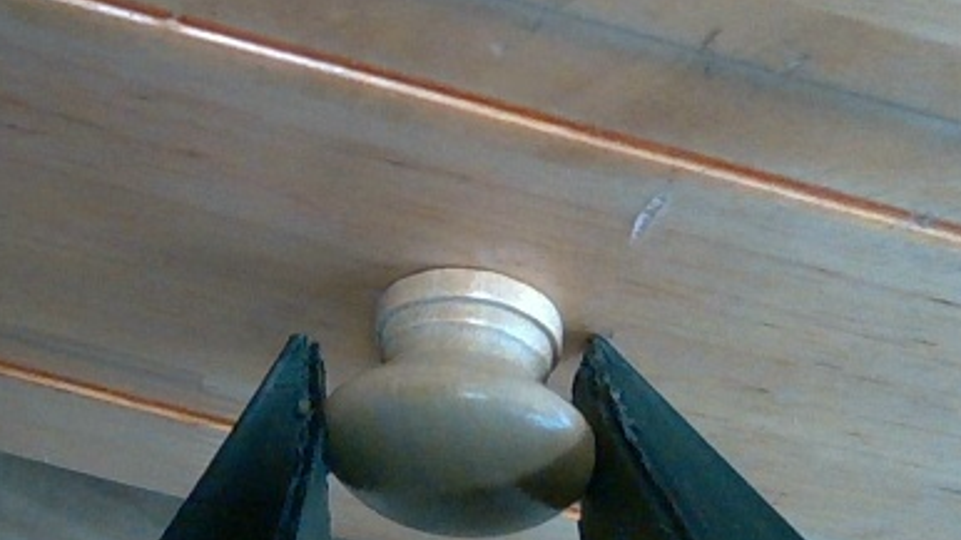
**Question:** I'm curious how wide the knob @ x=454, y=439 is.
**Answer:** Around 2.1 centimetres.

